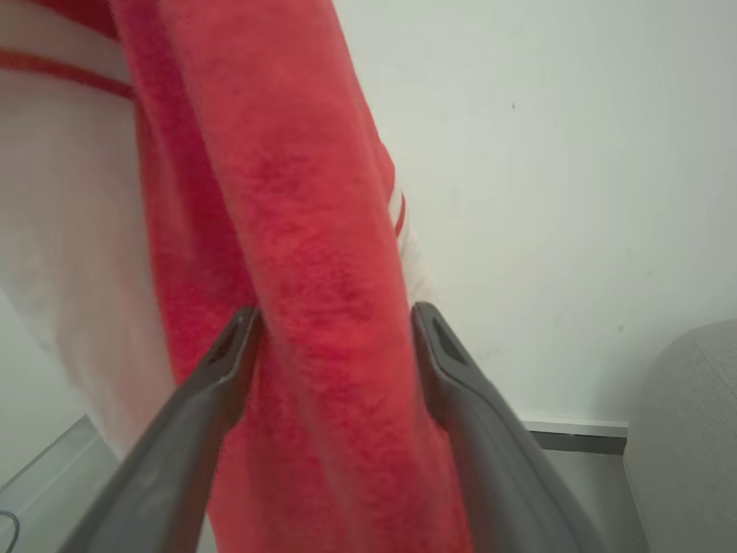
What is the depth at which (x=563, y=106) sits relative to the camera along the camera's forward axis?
1.586 ft

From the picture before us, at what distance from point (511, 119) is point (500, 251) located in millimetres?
185

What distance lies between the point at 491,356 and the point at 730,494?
1.176ft

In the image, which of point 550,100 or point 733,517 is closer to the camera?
point 733,517

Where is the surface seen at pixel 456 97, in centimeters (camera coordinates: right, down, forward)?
(11.8, -24.0, 51.2)

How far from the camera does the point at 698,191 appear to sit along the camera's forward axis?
18.97 inches

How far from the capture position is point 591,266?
0.552 meters

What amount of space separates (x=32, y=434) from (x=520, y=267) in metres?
1.024

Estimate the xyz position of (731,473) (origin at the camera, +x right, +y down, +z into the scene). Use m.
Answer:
(0.302, 0.164, 0.316)

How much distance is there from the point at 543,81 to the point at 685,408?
40.3 cm

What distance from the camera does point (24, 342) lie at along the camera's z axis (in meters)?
0.740

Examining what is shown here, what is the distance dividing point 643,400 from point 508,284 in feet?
0.731

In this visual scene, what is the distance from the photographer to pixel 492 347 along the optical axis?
25.41 inches

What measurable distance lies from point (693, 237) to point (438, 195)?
1.095ft

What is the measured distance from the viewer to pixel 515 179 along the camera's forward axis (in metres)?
0.533

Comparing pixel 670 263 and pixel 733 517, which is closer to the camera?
pixel 733 517

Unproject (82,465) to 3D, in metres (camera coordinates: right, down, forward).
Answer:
(-0.656, 0.434, 0.818)

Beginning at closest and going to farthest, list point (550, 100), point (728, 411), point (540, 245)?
1. point (728, 411)
2. point (550, 100)
3. point (540, 245)

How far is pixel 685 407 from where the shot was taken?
1.306 feet

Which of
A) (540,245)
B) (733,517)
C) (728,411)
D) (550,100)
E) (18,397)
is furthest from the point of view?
(18,397)

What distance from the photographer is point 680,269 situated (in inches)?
20.60

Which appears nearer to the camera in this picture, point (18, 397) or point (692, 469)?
point (692, 469)

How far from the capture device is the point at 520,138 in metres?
0.511
